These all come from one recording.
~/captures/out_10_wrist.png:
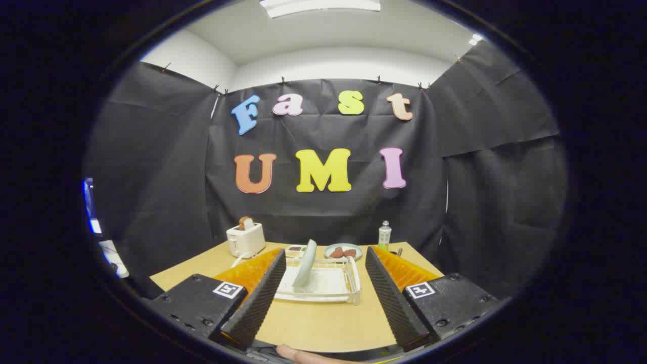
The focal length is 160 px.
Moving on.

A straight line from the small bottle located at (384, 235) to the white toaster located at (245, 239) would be 25.9 in long.
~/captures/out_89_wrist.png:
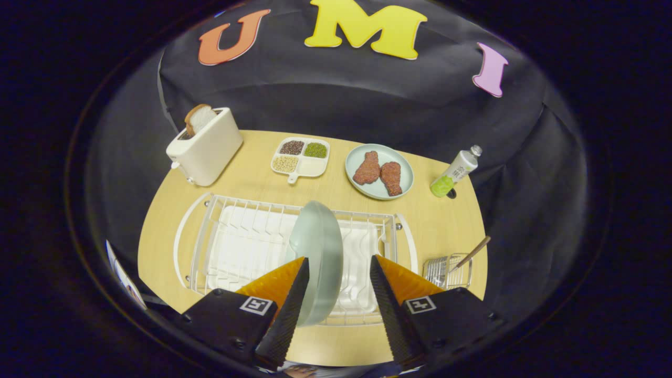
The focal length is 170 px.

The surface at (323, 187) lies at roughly 17.2 in from the camera.
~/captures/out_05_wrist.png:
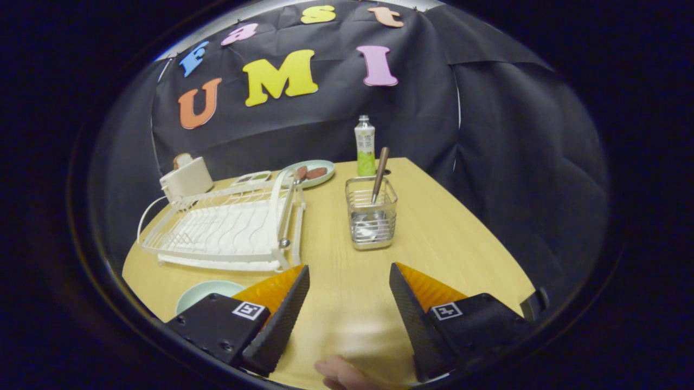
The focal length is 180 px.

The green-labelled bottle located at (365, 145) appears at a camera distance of 19.0 in.
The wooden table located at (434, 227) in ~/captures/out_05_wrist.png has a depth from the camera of 12.2 in.
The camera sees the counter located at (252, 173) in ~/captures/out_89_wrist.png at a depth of 16.9 in.
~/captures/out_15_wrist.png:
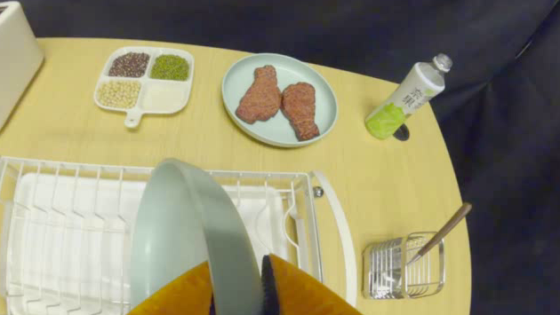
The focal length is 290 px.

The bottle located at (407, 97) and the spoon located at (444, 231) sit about 9.6 in from each other.
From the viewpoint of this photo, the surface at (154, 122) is 16.2 in away.
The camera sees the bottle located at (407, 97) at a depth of 16.6 in.
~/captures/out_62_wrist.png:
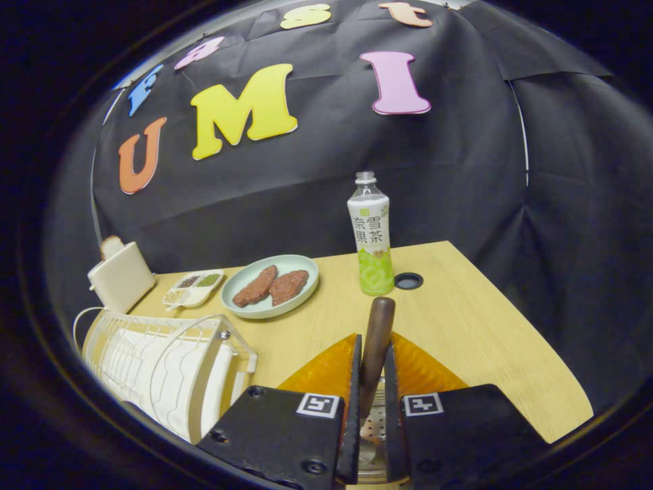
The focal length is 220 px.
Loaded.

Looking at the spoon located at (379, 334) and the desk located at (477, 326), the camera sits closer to the spoon.
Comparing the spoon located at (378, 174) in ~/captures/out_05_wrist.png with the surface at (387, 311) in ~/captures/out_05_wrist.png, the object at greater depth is the spoon located at (378, 174) in ~/captures/out_05_wrist.png.
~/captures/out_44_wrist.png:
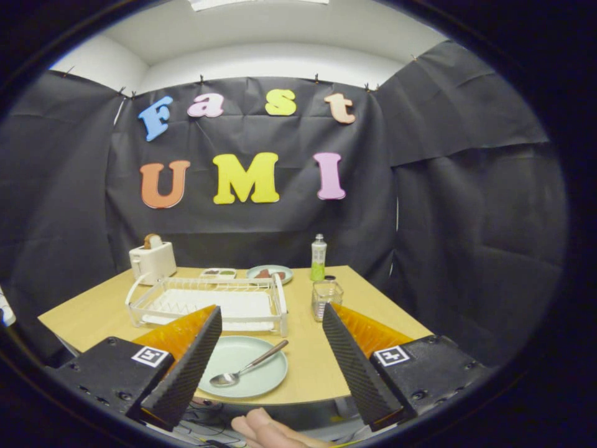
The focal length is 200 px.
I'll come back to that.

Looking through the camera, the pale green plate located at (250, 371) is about 10.2 in away.
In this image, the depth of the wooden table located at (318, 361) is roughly 12.1 in.
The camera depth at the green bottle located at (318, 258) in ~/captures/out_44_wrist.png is 31.1 in.
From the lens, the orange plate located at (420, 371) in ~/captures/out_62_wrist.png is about 3.2 in away.
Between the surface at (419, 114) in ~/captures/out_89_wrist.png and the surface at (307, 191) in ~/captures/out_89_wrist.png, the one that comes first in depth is the surface at (307, 191) in ~/captures/out_89_wrist.png.
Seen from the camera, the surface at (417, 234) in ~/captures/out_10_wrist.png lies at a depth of 39.2 in.
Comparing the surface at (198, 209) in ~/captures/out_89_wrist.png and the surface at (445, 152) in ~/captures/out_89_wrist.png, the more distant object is the surface at (445, 152) in ~/captures/out_89_wrist.png.
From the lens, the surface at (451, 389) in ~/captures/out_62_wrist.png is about 2.4 in away.
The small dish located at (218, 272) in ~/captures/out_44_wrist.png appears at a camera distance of 32.4 in.
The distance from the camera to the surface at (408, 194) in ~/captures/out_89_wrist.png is 18.3 in.
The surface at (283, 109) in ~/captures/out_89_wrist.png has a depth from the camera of 20.3 in.
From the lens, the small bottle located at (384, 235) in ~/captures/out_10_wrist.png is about 28.1 in away.
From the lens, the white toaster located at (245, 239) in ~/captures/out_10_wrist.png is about 25.9 in away.
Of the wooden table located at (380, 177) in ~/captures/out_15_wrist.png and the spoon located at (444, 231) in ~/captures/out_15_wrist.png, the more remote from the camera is the wooden table.
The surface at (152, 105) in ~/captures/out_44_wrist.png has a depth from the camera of 30.8 in.
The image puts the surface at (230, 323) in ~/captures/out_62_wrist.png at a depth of 8.8 in.
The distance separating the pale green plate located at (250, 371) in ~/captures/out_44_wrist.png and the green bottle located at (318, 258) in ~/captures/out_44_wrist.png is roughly 22.7 in.
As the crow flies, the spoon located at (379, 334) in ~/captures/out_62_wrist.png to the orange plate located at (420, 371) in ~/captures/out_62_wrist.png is 1.3 in.
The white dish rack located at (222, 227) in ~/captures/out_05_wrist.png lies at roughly 12.7 in from the camera.
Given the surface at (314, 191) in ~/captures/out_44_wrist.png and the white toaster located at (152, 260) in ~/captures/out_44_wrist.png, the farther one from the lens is the surface at (314, 191) in ~/captures/out_44_wrist.png.
